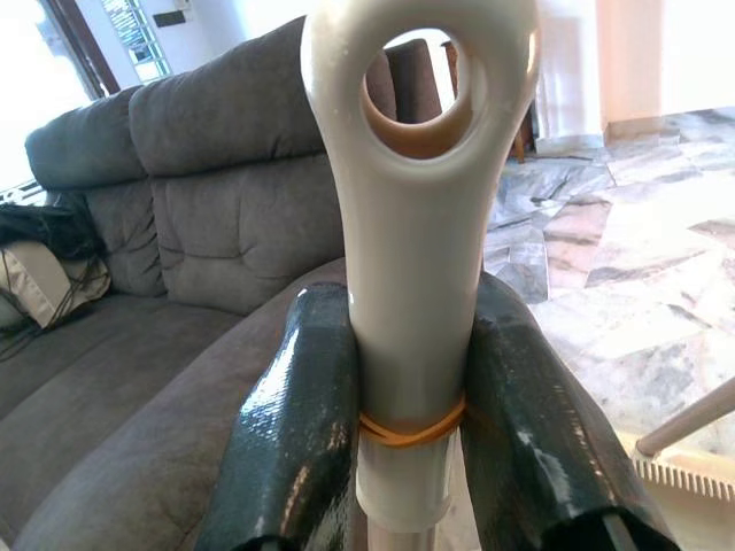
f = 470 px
Prompt: At what distance from the camera does point column 160, row 144 appear? No need to be exact.
Response: ~1.04m.

Prompt: Depth to point column 199, row 455, please. No need to be exact.
Response: ~0.54m.

Prompt: How far is point column 609, row 348 from me, looking through this camera? No need to be exact.
Response: ~1.21m.

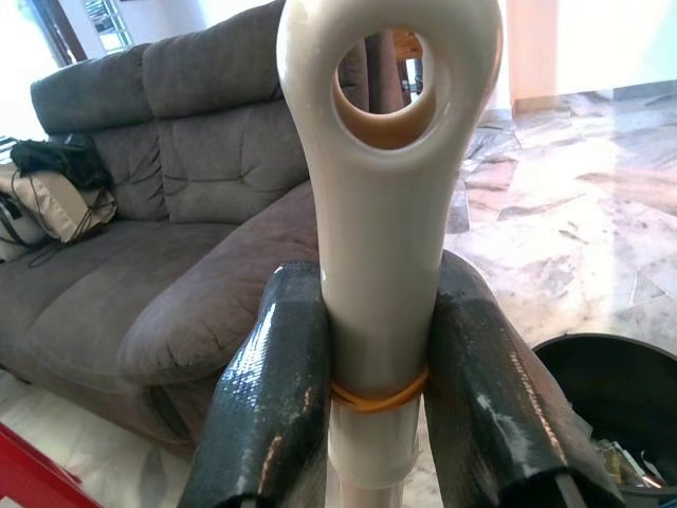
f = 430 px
Prompt: At what distance from the camera does point column 384, row 199 appear? No need to be exact.
Response: ~0.06m.

Prompt: Depth to point column 392, row 352, please. No need to be exact.
Response: ~0.08m.

Prompt: How far is the cream broom handle at column 380, row 211 from me, looking through this camera? No need to be exact.
Response: ~0.06m.

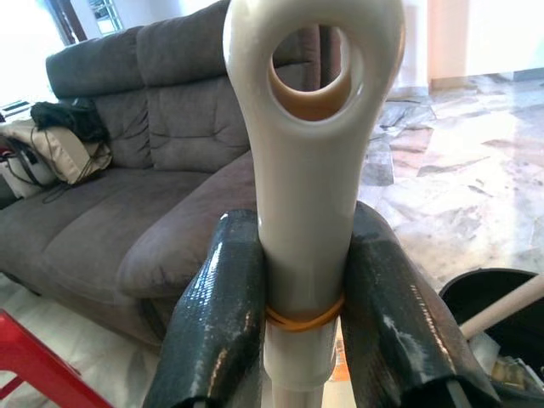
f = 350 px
Prompt: At what distance from the camera does the broom handle at column 310, row 170 appear? No need to be exact.
Response: ~0.06m.

Prompt: Depth to point column 524, row 257, please. No need to be exact.
Response: ~1.12m.

Prompt: How far is point column 91, row 281 from me, looking through this camera? No need to be exact.
Response: ~0.90m.

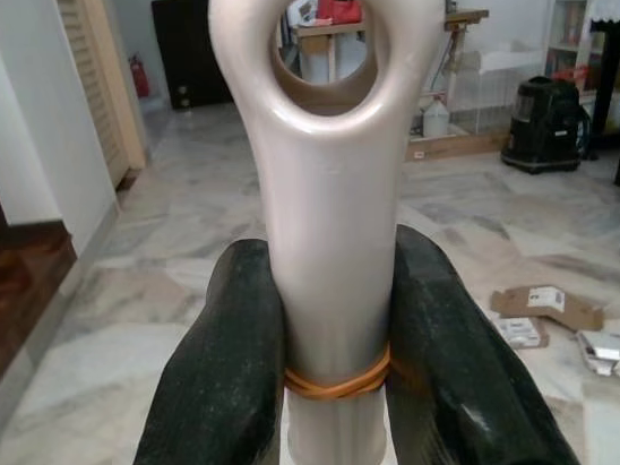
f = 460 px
Prompt: At what distance from the camera does the cream broom handle at column 329, row 188 appear? No need to be exact.
Response: ~0.06m.

Prompt: Depth to point column 324, row 232, please. No need to be exact.
Response: ~0.07m.

Prompt: How far is point column 387, row 285 from me, looking through this camera? No need to be exact.
Response: ~0.08m.

